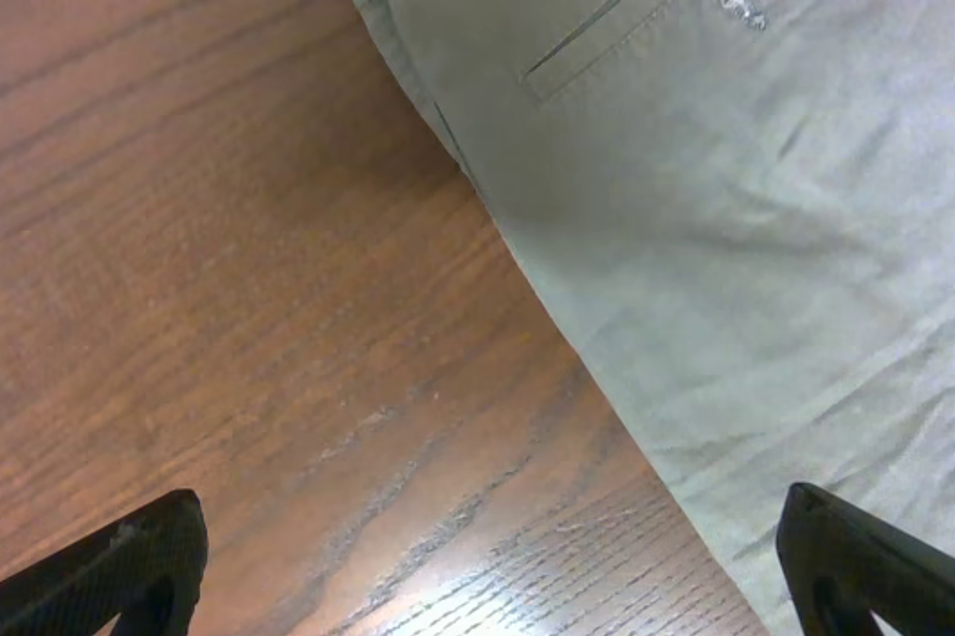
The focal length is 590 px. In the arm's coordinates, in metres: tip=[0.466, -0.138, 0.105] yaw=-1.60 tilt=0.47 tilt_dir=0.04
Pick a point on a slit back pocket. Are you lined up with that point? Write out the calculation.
Slit back pocket: pixel (546, 80)
Where the gripper would land: (498, 434)
Offset right in the image ≈ 0.016 m
Offset up in the image ≈ 0.119 m
Image right, in the arm's axes = (cos(yaw), sin(yaw)) = (cos(-1.60), sin(-1.60)) = (-0.029, -1.000)
Image up, in the arm's axes = (-sin(yaw), cos(yaw)) = (1.000, -0.029)
Move = offset right · image right + offset up · image up = 0.016 · (-0.029, -1.000) + 0.119 · (1.000, -0.029) = (0.119, -0.019) m
Target = tip + move = (0.466, -0.138) + (0.119, -0.019) = (0.585, -0.157) m
Distance to move = √(0.119² + (-0.019)²) = 0.121 m
Lined up (within 0.02 m)? 0.121 ≥ 0.02, so no
